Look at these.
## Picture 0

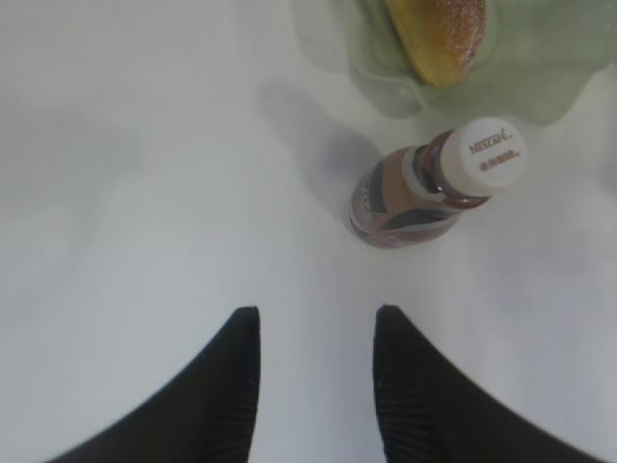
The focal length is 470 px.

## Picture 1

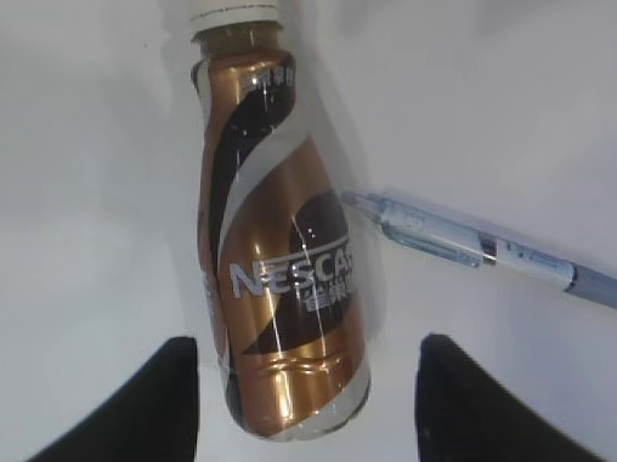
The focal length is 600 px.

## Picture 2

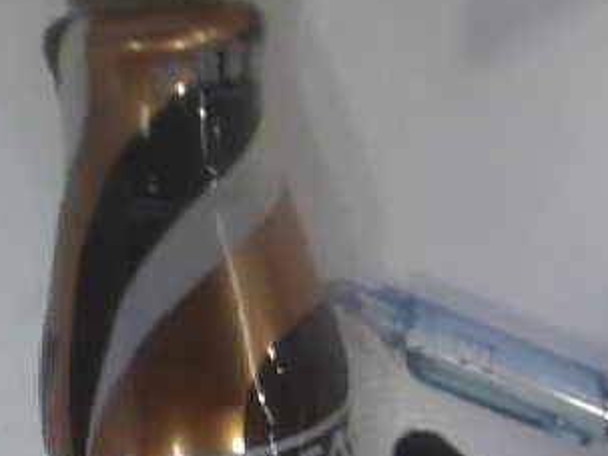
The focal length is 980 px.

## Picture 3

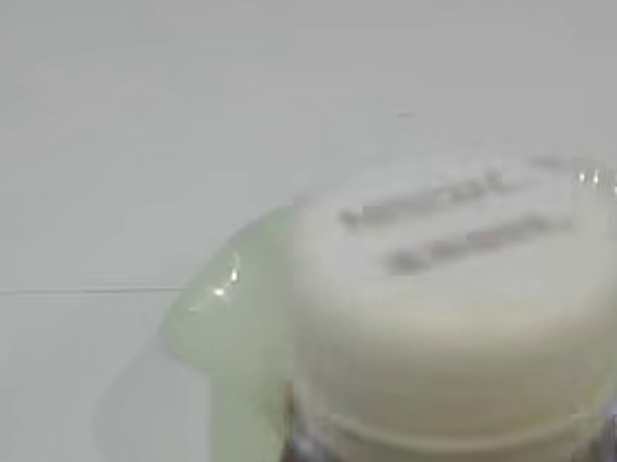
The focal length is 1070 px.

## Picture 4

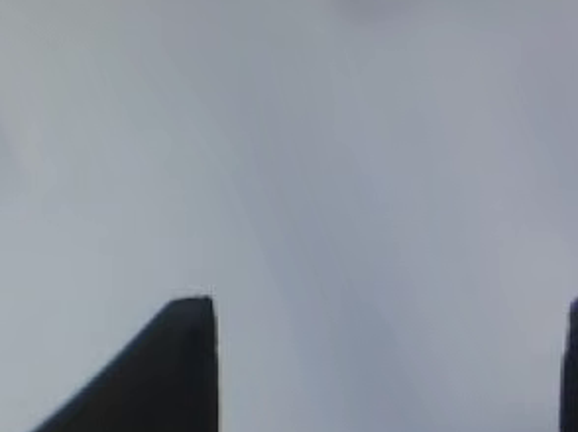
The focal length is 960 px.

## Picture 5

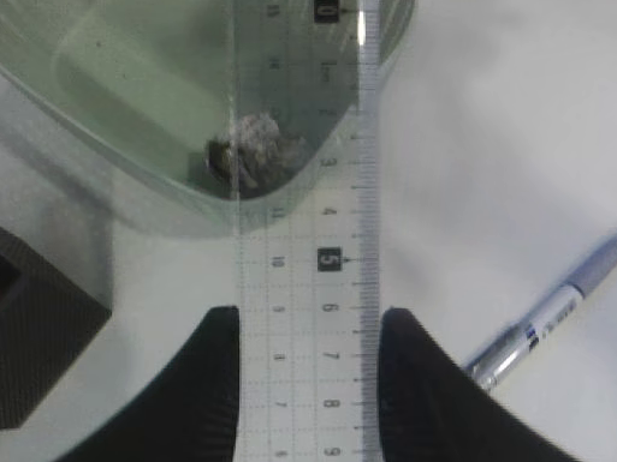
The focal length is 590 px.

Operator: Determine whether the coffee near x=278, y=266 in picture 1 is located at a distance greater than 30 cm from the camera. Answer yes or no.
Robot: no
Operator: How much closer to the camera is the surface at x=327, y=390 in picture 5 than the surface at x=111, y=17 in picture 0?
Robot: 23.7 cm
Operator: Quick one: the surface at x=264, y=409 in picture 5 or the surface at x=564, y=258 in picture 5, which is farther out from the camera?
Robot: the surface at x=564, y=258 in picture 5
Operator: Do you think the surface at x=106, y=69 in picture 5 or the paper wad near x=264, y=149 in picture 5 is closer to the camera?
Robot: the paper wad near x=264, y=149 in picture 5
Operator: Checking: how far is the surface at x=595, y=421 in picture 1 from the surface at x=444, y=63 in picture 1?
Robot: 17.1 cm
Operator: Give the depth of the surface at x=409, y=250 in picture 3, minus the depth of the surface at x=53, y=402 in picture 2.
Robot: -7.2 cm
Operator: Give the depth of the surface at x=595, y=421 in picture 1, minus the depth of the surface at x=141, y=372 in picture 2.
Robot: 11.8 cm
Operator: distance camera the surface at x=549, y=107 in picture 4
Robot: 31.4 cm
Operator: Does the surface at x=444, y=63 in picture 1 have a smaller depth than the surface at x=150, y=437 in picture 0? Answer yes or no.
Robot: no
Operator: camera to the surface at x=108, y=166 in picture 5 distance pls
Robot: 34.4 cm
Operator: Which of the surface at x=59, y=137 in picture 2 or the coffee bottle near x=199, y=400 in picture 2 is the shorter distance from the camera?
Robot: the coffee bottle near x=199, y=400 in picture 2
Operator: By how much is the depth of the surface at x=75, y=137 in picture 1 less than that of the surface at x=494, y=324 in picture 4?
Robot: 6.8 cm
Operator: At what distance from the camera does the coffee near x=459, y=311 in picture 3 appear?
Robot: 8.2 cm
